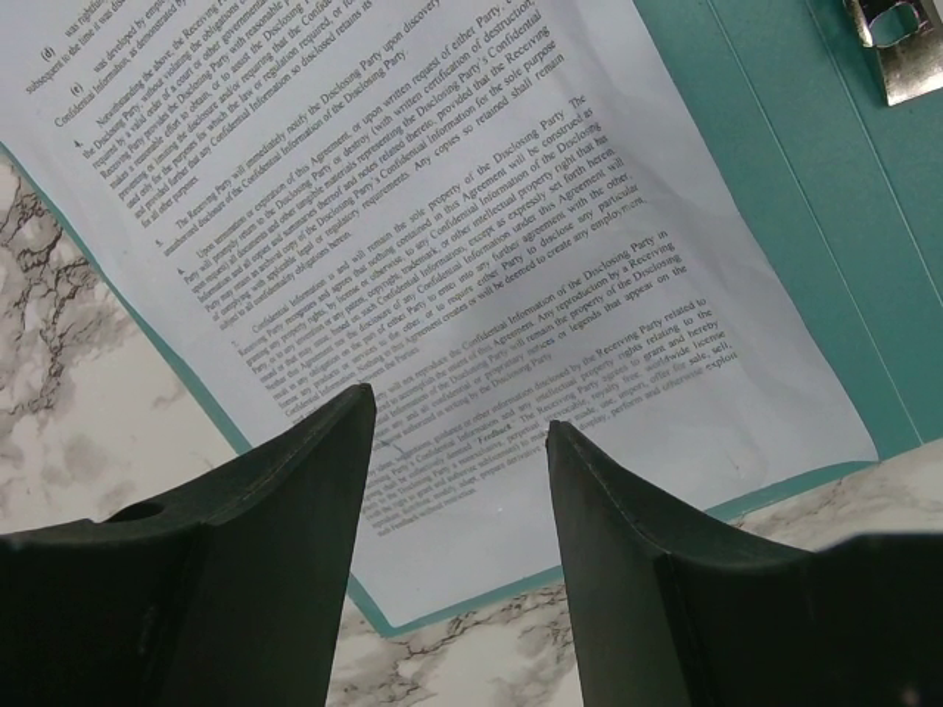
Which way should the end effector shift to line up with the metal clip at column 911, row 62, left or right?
right
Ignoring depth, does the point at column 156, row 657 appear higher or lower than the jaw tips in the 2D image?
lower
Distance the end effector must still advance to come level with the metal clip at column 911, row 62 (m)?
~0.078m
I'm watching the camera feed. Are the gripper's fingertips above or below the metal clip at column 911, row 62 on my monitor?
below
